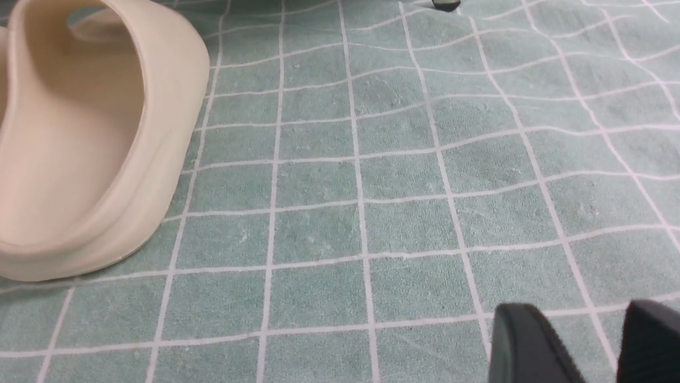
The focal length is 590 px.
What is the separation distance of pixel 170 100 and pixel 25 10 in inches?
4.12

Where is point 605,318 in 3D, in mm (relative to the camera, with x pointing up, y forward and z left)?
(-53, 246, -111)

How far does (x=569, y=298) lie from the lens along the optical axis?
0.254 metres

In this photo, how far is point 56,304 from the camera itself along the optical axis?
10.76 inches

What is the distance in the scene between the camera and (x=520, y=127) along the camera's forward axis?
0.341m

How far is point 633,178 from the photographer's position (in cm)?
30.3

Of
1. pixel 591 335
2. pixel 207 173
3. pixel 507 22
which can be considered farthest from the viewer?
pixel 507 22

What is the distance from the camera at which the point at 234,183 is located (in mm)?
325

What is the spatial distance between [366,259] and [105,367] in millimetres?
122

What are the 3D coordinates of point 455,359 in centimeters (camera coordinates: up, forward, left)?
(-6.8, 23.8, -4.7)

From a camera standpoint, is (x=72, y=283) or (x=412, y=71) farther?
(x=412, y=71)

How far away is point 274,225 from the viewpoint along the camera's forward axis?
30.0cm

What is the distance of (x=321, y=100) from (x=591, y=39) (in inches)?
7.48

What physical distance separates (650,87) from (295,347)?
10.46 inches

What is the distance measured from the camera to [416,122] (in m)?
0.350

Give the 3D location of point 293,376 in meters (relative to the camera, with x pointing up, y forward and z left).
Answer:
(-0.075, 0.238, 0.019)

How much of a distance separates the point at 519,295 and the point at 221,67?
0.259 m

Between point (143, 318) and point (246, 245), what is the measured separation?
0.058m

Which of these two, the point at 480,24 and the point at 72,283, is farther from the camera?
the point at 480,24

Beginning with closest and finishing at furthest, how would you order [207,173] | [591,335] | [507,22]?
1. [591,335]
2. [207,173]
3. [507,22]

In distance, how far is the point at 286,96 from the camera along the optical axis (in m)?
0.383

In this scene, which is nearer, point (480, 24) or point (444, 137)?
point (444, 137)

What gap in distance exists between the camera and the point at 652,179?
0.299 metres
